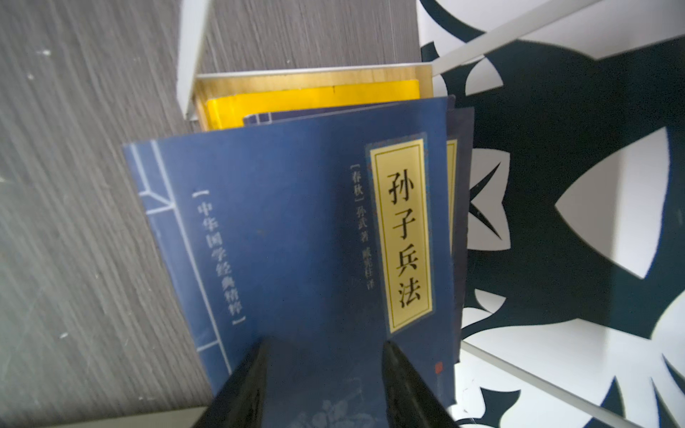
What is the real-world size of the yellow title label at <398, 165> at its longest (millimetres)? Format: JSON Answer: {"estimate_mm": 86}
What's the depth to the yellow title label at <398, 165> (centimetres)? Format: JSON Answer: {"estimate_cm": 11.0}
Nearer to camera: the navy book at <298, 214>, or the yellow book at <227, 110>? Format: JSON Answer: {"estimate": "navy book"}
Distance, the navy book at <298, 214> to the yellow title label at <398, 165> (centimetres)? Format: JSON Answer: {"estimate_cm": 5.2}
